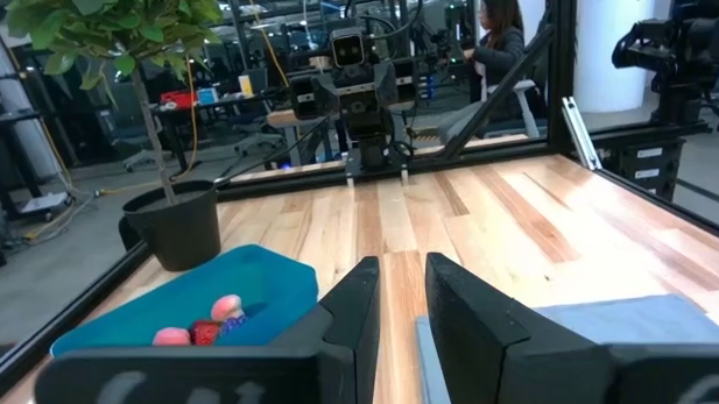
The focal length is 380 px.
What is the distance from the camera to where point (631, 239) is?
1.432ft

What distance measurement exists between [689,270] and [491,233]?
206 millimetres

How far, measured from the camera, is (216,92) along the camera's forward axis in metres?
4.292

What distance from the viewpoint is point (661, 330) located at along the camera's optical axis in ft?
0.991

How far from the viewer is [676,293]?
34.2cm

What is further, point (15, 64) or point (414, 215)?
point (15, 64)

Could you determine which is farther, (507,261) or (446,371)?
(507,261)

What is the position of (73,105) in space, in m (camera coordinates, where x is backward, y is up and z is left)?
(-4.689, 1.199, 3.539)

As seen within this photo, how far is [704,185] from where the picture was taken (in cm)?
256.7

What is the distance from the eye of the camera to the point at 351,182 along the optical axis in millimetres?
766

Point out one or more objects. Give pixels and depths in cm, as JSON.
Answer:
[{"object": "tupperware", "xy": [198, 312], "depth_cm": 38.1}]

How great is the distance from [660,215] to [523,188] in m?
0.192

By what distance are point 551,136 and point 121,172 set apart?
560.6 centimetres

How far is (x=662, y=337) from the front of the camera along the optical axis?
0.295 metres

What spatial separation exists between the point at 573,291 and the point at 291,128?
1974 millimetres

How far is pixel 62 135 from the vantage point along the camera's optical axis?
15.505ft

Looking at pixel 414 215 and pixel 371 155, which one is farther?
pixel 371 155

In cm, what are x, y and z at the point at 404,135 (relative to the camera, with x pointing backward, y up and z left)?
(-78.2, 13.7, -9.4)
